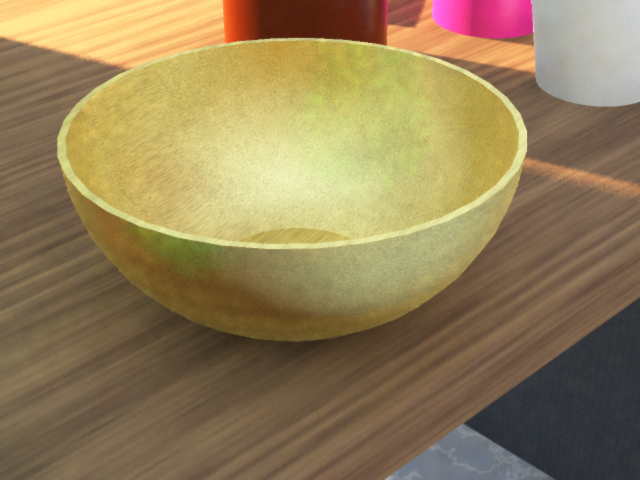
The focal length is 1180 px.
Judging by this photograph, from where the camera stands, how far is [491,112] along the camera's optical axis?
47.0 cm

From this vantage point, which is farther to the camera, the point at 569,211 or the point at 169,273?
the point at 569,211

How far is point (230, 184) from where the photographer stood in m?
0.52

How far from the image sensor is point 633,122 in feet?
1.97

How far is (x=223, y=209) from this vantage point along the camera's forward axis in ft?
1.67

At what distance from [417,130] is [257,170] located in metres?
0.07

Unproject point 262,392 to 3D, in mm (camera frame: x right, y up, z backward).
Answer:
(-20, -54, -419)

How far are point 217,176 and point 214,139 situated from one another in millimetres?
16

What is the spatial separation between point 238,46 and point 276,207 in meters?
0.07

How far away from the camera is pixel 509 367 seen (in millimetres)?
456

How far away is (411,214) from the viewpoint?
0.50 m

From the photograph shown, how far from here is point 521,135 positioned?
0.43 m

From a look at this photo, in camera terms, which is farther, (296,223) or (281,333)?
(296,223)

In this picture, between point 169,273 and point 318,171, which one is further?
point 318,171

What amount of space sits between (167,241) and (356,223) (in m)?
0.14

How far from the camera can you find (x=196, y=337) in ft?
1.47

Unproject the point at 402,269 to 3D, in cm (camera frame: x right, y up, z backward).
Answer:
(2.7, -1.0, -38.5)
